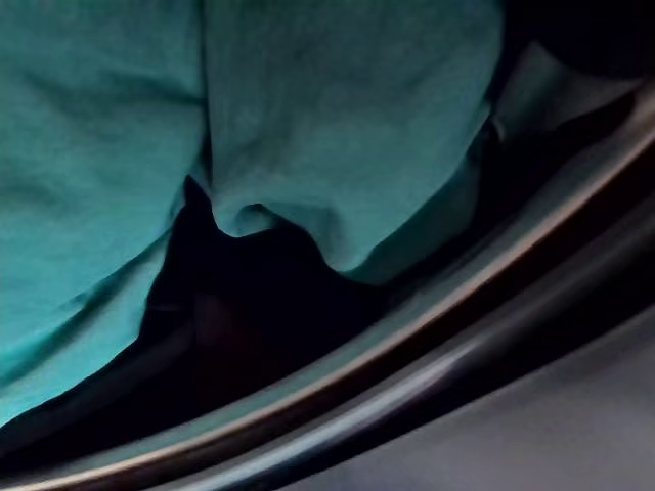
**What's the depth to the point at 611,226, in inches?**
Approx. 1.7 in.

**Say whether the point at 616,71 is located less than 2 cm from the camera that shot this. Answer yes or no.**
No.

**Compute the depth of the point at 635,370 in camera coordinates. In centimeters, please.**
Approx. 4.8 cm.

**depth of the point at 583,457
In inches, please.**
Approx. 2.1 in.

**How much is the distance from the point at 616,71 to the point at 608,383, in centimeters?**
Approx. 4.7 cm.

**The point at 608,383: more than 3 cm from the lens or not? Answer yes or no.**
Yes.

